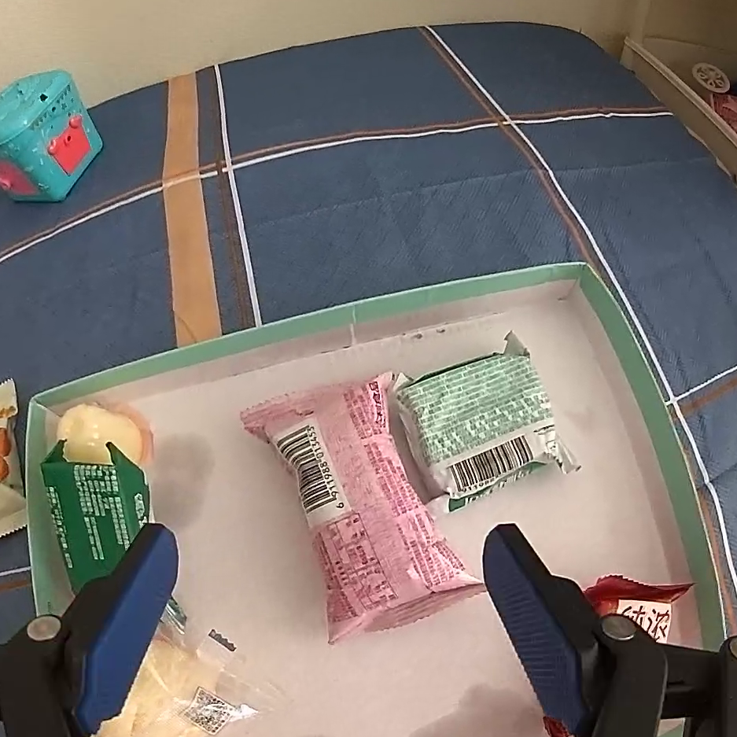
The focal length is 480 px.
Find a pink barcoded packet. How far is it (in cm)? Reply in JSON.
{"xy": [388, 564], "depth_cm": 16.7}
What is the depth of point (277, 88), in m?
0.330
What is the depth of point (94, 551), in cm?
17.9
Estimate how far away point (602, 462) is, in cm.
20.5
